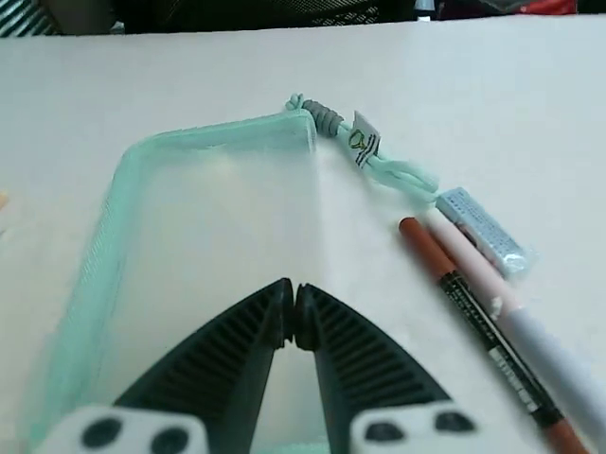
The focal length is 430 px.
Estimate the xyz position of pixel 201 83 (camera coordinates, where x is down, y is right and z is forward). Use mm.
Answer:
(-122, -86, 384)

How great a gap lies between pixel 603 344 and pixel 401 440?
202 mm

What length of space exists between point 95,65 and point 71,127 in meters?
0.104

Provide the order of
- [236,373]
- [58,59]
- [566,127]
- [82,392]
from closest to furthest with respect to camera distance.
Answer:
[236,373]
[82,392]
[566,127]
[58,59]

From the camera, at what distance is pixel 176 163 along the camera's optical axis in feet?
1.004

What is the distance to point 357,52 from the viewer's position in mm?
393

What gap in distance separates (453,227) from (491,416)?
4.01 inches

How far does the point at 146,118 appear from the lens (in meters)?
0.355

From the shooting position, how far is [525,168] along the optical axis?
29.3 cm

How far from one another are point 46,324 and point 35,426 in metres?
0.055

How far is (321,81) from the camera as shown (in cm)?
37.1

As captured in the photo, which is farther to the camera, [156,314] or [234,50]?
[234,50]

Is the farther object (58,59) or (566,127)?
(58,59)

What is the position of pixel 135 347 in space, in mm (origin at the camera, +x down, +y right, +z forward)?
(67, -84, 226)

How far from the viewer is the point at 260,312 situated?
119 millimetres

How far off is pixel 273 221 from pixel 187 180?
0.232 feet

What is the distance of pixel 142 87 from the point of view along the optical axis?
386 mm

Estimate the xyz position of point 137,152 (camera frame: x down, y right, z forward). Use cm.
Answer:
(-4.9, -11.5, 31.1)

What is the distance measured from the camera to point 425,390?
87mm

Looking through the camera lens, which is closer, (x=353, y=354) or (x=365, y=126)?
(x=353, y=354)

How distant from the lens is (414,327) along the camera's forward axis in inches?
8.97

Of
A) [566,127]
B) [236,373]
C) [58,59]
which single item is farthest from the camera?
[58,59]

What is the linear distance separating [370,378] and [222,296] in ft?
0.528
